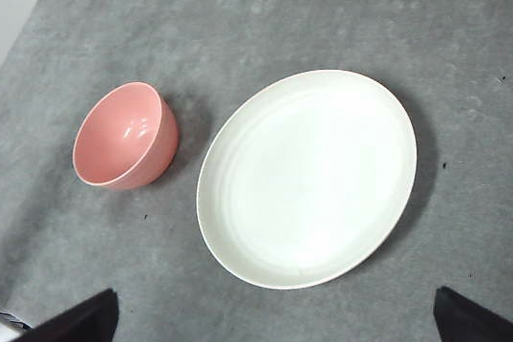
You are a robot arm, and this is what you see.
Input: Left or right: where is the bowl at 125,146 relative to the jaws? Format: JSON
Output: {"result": "left"}
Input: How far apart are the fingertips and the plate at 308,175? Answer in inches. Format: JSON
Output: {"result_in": 10.3}
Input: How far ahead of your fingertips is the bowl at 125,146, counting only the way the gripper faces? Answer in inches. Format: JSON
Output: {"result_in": 15.1}
